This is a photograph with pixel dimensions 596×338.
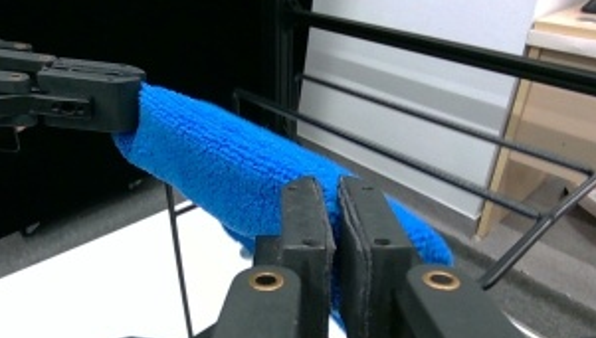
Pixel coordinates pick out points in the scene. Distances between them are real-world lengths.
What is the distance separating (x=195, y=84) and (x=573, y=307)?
1.41 metres

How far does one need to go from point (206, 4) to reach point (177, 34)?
0.14m

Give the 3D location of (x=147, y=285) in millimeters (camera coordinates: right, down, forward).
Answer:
(-170, 132, 476)

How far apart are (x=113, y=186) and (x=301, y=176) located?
162.3cm

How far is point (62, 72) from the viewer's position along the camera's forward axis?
0.582 ft

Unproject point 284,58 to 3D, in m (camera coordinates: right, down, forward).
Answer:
(-0.048, -0.380, 1.491)

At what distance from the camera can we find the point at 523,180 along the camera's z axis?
1.60m

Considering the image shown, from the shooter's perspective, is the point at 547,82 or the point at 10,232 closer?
the point at 547,82

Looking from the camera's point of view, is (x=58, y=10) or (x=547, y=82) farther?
(x=58, y=10)

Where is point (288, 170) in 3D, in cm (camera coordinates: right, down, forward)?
(-0.3, 0.1, 13.4)

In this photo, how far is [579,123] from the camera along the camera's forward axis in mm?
1197

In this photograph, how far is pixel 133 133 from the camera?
0.19 meters

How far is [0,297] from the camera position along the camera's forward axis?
45.4cm

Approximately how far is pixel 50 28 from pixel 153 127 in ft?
4.03

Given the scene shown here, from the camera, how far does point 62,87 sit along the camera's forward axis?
0.17m

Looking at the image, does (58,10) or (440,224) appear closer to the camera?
(58,10)

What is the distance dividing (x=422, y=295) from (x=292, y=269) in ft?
0.07

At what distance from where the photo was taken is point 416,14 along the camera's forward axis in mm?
1386

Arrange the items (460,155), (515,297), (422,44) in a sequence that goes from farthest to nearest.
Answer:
(460,155), (515,297), (422,44)

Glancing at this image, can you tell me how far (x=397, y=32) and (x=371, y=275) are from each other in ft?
3.81

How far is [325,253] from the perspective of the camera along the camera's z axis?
0.07m

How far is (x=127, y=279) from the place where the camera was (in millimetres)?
483

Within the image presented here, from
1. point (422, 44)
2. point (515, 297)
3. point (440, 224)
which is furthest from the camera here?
point (440, 224)
